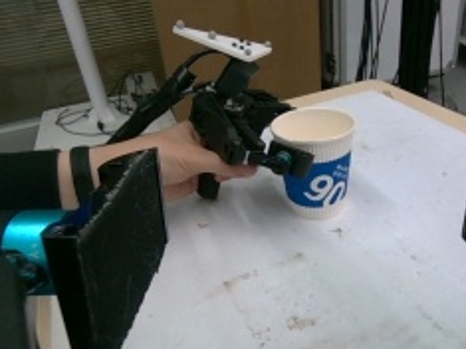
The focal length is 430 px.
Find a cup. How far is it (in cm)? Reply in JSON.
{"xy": [314, 129], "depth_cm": 41.3}
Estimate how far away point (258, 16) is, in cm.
188.2
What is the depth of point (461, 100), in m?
2.44
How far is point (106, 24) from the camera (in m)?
2.19
